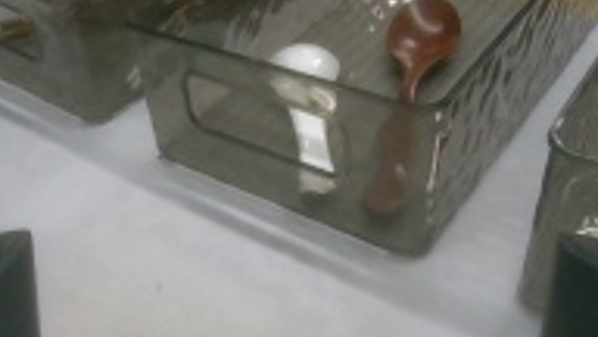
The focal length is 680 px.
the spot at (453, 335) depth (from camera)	10.1 in
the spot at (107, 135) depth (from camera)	14.6 in
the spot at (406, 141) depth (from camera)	9.8 in
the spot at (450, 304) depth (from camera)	10.6 in
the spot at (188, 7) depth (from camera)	13.3 in
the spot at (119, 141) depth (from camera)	14.4 in
